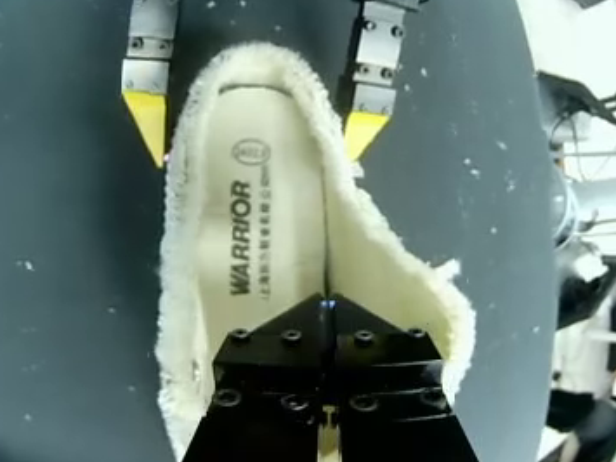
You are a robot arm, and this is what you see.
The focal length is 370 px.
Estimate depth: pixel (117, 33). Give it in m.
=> About 0.158 m
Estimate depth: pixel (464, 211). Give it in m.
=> About 0.238 m
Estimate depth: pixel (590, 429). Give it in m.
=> About 0.721 m
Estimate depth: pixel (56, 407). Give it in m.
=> About 0.151 m
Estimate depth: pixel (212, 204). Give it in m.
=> About 0.148 m
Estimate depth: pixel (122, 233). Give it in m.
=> About 0.166 m
